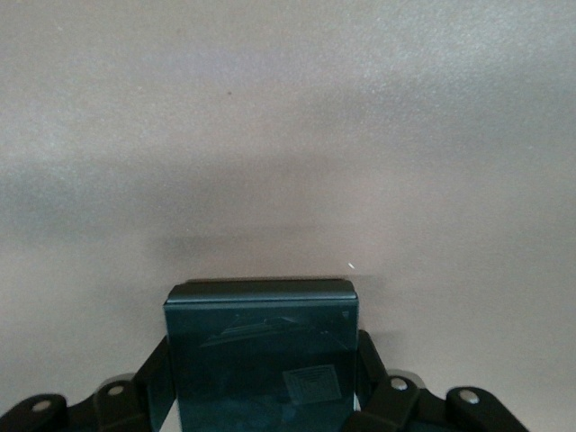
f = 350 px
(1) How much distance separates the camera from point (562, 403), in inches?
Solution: 6.2 in or so.
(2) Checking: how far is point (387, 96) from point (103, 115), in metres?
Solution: It's about 0.103 m.
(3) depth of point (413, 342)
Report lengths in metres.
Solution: It's roughly 0.149 m from the lens.
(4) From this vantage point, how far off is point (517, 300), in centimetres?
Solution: 14.4 cm.
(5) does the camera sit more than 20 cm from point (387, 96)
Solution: no
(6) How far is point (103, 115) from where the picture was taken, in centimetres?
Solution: The camera is 12.6 cm from point (103, 115).
